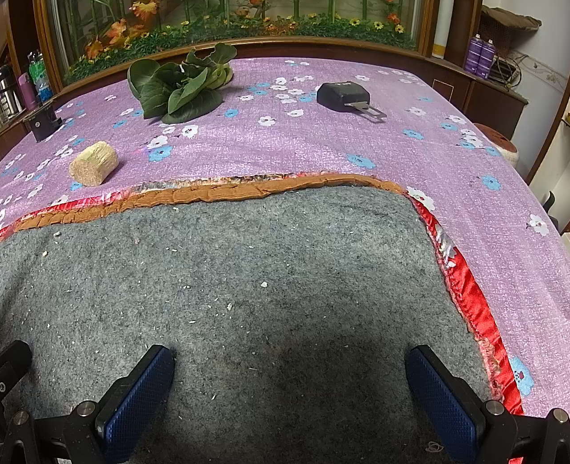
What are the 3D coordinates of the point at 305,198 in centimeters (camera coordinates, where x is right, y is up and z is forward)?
(1.2, 2.0, 15.9)

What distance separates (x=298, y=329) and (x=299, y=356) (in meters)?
0.012

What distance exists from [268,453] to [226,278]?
8.3 centimetres

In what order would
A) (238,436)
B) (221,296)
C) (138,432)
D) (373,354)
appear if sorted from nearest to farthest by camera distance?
1. (138,432)
2. (238,436)
3. (373,354)
4. (221,296)

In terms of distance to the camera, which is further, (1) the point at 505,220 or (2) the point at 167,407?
(1) the point at 505,220

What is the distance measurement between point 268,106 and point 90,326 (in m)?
0.283

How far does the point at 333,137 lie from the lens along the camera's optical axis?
243 millimetres

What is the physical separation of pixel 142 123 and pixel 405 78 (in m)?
0.440

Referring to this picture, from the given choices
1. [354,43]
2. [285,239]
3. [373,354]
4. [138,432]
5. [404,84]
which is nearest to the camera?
[138,432]

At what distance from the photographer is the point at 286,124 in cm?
26.1

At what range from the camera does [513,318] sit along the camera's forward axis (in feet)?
0.374

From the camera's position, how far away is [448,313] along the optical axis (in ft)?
0.366

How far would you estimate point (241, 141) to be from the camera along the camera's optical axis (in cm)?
23.4

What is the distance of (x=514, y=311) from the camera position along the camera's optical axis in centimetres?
11.7

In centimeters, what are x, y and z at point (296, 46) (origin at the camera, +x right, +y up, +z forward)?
(4.5, 80.2, 98.3)

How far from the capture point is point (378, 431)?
8.1 cm

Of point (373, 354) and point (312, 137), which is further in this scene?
point (312, 137)

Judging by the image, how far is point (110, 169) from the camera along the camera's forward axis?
0.207m

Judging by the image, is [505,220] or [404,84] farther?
[404,84]

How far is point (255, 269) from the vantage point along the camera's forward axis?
13.5 centimetres

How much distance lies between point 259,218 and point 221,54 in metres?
0.255

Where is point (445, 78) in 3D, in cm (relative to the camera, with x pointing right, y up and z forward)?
(73.4, 75.2, 98.0)

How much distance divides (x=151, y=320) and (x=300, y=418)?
0.082m
